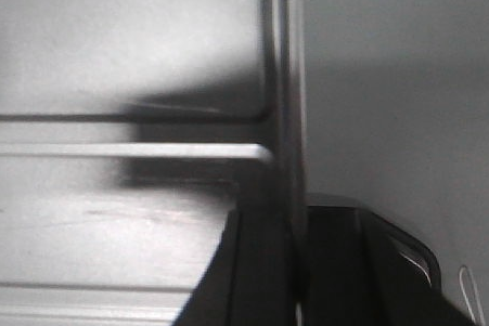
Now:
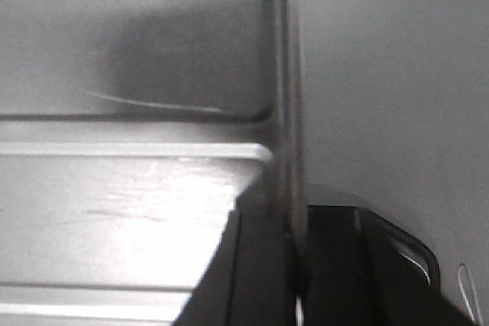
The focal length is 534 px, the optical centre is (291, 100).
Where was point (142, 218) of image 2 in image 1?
[139, 217]
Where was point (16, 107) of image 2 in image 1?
[12, 105]
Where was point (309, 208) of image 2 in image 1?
on the gripper
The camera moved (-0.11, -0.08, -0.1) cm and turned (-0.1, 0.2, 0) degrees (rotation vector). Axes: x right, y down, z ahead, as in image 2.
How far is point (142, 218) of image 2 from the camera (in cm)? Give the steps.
Same point in image 1: (139, 217)
Lens distortion: small
Corrected for the turn = (139, 217) rotated by (0.1, -0.2, 0) degrees = (137, 216)
Shift in x = 137 - 142 = -5 px, too small to triangulate
Depth by eye ≈ 14.1 cm
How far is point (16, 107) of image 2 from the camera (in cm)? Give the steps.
Same point in image 1: (12, 105)
Lens distortion: small
Corrected for the turn = (12, 105) rotated by (0.1, -0.2, 0) degrees = (10, 104)
Shift in x = 10 - 16 = -6 px, too small to triangulate
Depth by eye ≈ 14.0 cm
